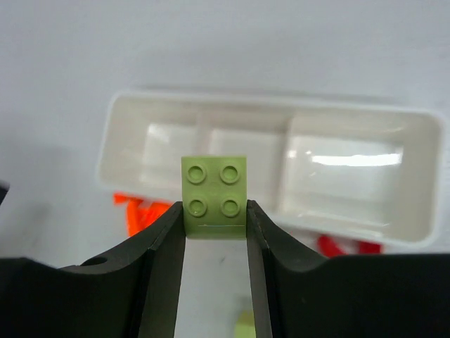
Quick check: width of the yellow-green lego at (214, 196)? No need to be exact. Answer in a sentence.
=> I'd put it at 3 centimeters.
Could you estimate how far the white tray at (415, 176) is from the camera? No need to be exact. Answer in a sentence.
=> It's 22 centimeters away.
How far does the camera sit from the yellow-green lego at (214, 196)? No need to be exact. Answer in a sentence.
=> The camera is 14 centimeters from the yellow-green lego at (214, 196).
